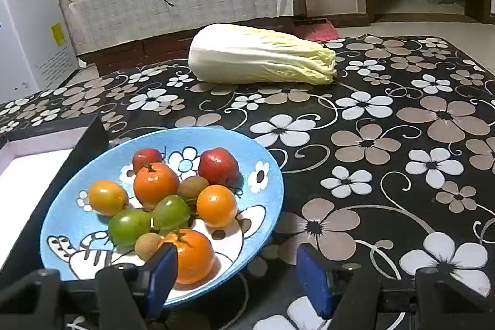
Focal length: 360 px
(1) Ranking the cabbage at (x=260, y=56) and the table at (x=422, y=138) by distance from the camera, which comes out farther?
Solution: the cabbage
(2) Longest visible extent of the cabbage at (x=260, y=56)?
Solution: around 7.8 inches
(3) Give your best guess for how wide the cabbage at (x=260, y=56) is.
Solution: around 3.0 inches
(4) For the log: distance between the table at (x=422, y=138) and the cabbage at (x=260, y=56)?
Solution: around 9.0 inches
